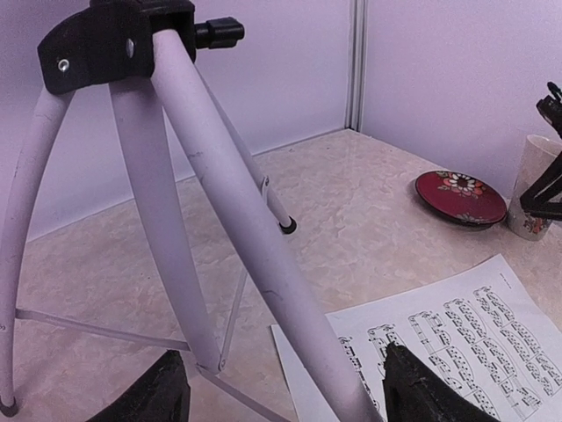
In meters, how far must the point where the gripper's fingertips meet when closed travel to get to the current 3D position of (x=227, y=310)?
0.21

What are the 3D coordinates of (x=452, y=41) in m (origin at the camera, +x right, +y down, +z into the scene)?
(0.341, -0.338, 0.491)

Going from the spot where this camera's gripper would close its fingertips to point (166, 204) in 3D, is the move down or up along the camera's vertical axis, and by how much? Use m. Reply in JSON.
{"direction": "up", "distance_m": 0.054}

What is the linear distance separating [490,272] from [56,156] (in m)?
0.63

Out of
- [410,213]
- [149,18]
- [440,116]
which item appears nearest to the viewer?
[149,18]

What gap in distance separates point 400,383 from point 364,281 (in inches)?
9.90

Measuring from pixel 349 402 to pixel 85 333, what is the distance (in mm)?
294

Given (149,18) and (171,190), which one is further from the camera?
(171,190)

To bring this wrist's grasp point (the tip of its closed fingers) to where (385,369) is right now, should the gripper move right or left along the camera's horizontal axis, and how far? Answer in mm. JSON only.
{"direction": "right", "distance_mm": 34}

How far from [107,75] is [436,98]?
25.91 inches

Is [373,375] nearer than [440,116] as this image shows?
Yes

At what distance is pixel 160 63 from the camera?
0.07m

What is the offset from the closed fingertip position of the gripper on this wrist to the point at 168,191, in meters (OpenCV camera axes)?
(-0.048, -0.059, 0.029)

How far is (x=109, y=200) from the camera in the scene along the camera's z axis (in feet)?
1.57

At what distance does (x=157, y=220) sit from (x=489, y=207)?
0.48m

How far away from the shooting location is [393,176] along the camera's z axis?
1.711 ft

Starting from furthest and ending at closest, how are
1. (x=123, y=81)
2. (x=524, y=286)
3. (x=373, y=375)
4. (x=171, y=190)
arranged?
(x=524, y=286) > (x=373, y=375) > (x=171, y=190) > (x=123, y=81)

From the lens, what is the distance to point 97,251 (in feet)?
1.20

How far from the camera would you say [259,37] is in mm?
515

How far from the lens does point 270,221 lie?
8.1 cm

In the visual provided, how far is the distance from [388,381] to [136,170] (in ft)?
0.39

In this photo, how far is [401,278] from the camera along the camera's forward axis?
325 millimetres

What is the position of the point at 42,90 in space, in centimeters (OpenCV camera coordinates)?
(-8.9, -4.5, 8.5)

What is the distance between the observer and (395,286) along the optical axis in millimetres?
315

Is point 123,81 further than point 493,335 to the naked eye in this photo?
No

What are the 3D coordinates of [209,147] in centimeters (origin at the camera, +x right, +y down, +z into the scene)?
(-1.8, -1.6, 7.6)

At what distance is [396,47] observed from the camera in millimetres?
601
